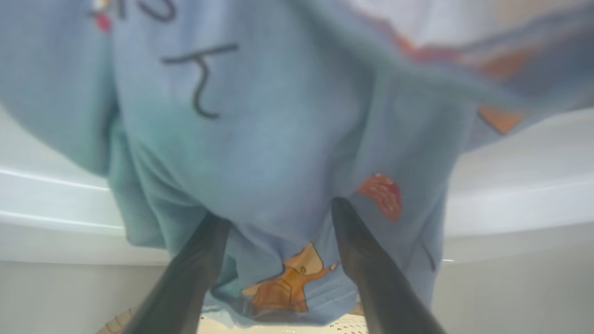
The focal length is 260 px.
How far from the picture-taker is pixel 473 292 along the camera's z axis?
0.406 meters

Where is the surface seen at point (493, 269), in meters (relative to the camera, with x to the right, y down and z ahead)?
(0.346, 0.181, 0.434)

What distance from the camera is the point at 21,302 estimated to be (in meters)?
0.270

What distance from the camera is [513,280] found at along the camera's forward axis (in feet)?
1.420

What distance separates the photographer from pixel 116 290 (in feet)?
0.980

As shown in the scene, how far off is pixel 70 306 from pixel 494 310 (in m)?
0.618

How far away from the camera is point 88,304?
28.6cm

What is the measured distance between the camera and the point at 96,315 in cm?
28.3

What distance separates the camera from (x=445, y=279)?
1.323 feet

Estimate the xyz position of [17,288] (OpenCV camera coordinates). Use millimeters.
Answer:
(-341, 148, 275)

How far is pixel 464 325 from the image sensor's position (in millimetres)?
378

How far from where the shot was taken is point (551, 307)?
426mm

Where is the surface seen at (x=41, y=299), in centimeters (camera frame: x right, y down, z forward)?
(-31.1, 16.1, 27.7)
